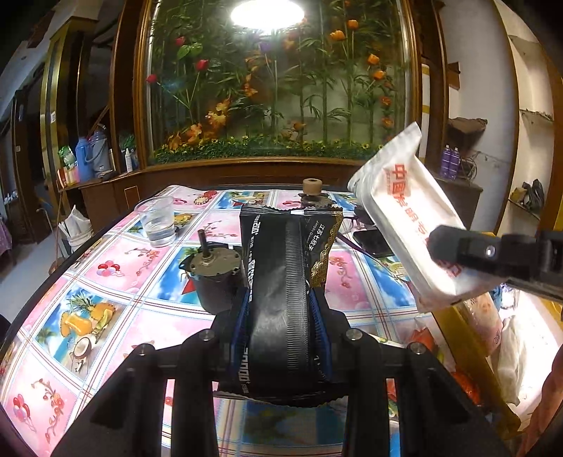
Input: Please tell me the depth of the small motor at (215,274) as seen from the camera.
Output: About 19.8 centimeters
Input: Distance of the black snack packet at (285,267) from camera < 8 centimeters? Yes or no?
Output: No
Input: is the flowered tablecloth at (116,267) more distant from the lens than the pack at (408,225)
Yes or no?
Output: Yes
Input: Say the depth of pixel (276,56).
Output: About 94.3 centimeters
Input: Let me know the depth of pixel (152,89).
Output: About 102.0 centimeters
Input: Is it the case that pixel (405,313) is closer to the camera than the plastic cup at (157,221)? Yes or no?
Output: Yes
